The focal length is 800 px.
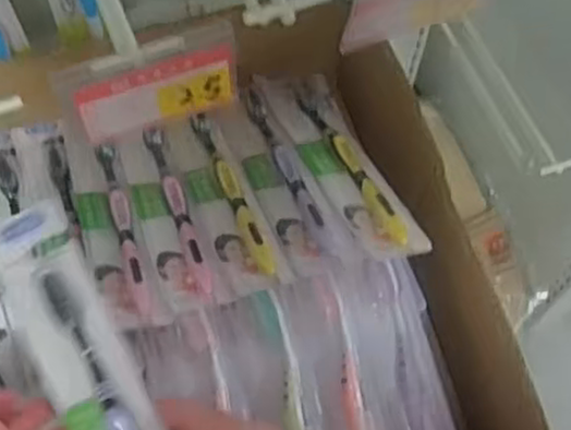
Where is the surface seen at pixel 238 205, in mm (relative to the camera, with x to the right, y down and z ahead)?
(-31, -5, 530)

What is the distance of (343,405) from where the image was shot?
51.0 cm

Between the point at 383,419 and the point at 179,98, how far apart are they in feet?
0.848

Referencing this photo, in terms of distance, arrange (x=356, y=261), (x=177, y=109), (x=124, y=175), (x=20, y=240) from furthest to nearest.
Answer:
(x=124, y=175)
(x=356, y=261)
(x=20, y=240)
(x=177, y=109)

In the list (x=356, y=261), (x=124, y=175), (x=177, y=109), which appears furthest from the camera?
(x=124, y=175)

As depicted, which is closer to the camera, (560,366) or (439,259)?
(439,259)

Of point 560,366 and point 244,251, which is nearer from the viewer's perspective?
point 244,251

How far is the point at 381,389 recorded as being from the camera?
1.696 ft

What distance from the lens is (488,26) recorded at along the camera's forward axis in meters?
0.914

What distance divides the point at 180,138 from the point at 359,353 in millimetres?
206

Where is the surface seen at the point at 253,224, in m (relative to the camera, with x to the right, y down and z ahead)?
(-0.020, 0.007, 0.512)

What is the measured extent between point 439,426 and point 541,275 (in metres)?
0.580

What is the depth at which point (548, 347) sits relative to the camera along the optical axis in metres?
1.197

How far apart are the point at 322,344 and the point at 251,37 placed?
27.0cm

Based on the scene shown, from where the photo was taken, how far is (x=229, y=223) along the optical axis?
53.3 cm

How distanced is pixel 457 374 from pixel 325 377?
0.098 m

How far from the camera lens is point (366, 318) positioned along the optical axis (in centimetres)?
52.3

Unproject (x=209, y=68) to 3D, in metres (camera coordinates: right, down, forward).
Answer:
(-0.033, -0.063, 0.362)

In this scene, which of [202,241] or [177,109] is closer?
[177,109]

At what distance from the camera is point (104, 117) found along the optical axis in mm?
364

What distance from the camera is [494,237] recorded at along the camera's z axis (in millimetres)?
1028

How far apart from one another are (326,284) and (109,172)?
0.178 meters

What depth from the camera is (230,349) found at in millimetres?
509
